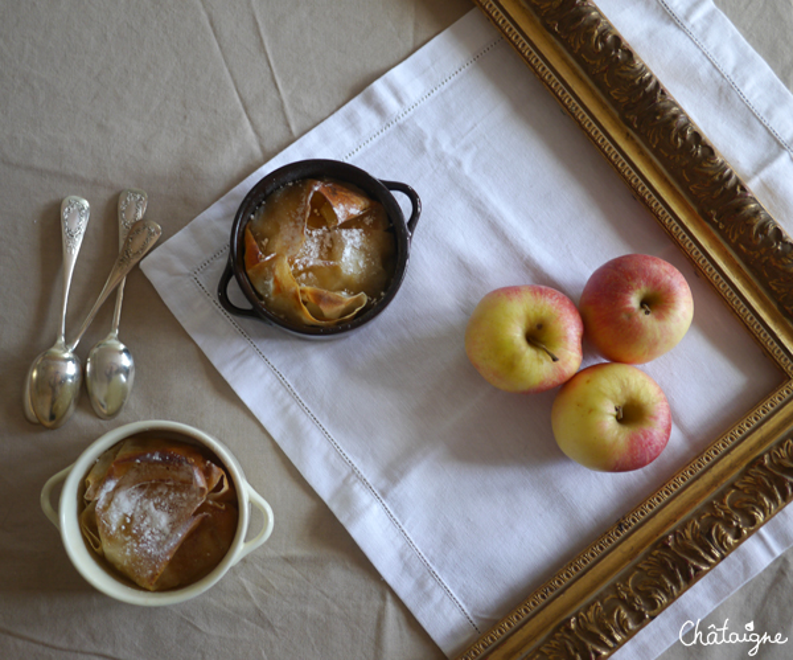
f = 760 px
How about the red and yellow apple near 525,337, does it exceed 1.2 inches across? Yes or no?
Yes.

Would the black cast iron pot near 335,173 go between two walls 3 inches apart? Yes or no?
No.

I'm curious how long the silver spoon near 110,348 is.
5.8 inches.

